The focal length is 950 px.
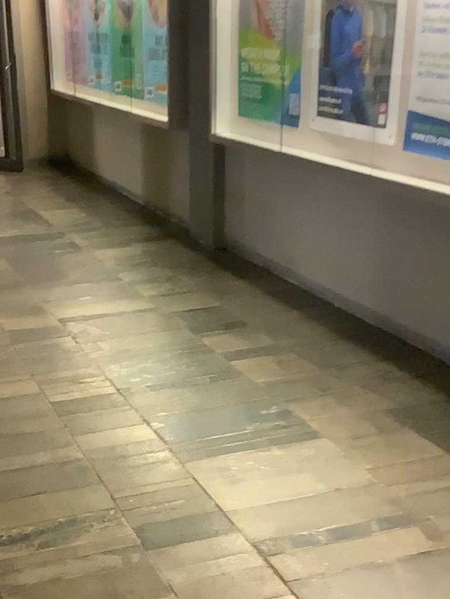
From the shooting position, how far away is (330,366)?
4.32m

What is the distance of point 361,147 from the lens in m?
4.74

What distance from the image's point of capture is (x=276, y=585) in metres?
2.62

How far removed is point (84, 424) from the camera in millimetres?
3659

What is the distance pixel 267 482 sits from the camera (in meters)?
3.21

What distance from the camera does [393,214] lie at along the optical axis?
15.2 feet

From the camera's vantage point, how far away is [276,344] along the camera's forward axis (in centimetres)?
461

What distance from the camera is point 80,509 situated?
9.88 ft

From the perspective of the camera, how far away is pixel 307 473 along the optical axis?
3.28 meters
